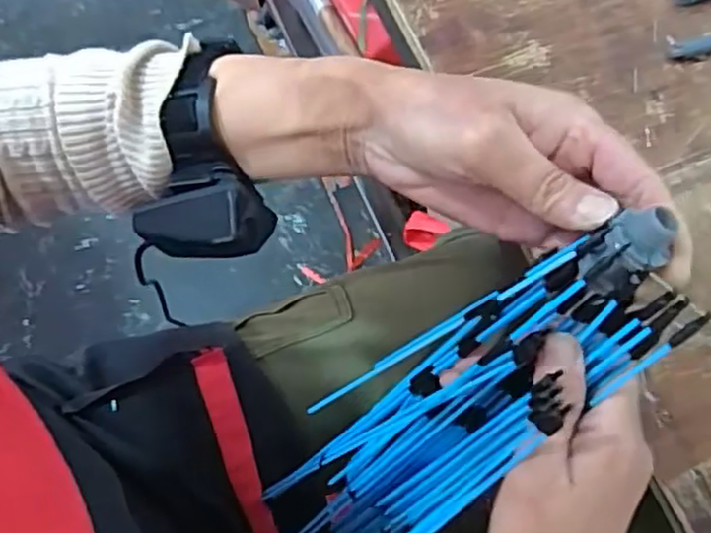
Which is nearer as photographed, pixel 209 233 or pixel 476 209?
pixel 476 209

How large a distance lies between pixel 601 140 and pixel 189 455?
1.162 ft

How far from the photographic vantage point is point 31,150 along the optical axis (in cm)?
37.7

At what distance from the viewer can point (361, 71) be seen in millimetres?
313

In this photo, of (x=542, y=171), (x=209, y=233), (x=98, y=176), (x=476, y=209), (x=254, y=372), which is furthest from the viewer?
(x=254, y=372)

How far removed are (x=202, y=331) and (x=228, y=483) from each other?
110mm

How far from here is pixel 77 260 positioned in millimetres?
1323

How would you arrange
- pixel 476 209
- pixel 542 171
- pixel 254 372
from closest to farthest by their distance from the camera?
pixel 542 171 → pixel 476 209 → pixel 254 372

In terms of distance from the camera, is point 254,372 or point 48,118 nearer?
point 48,118

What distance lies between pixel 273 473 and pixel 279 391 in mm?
55

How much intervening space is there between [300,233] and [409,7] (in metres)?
0.864

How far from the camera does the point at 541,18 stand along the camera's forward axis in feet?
1.597

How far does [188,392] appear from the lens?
503 millimetres

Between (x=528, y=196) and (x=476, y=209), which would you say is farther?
(x=476, y=209)

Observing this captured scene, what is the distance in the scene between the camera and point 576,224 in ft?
0.882

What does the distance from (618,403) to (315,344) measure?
0.861ft

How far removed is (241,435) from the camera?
49.4 cm

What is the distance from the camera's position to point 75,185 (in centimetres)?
38.9

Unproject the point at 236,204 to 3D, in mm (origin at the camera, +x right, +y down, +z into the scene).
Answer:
(-53, -28, 337)

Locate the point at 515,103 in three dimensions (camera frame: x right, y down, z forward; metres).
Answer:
(0.064, -0.064, 0.280)

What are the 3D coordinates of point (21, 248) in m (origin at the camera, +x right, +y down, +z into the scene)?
(-0.574, -0.027, 1.323)

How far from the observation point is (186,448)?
497mm

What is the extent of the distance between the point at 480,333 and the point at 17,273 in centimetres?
118.8
